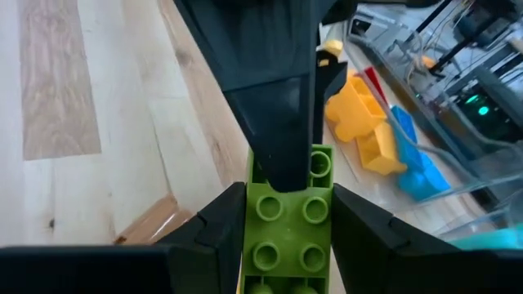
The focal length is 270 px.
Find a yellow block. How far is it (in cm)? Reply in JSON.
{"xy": [377, 144], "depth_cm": 32.8}
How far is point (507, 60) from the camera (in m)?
2.74
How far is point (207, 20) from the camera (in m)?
0.08
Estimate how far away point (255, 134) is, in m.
0.08
